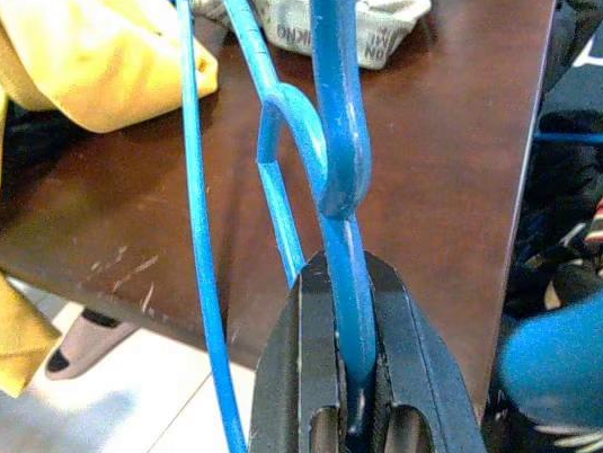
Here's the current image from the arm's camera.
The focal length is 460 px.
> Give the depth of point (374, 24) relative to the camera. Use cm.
22.8
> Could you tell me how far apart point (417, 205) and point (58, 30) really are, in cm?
18.0
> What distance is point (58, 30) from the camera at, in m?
0.206
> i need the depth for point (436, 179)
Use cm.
17.5
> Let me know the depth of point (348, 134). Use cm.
6.2
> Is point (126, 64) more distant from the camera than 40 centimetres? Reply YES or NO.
NO
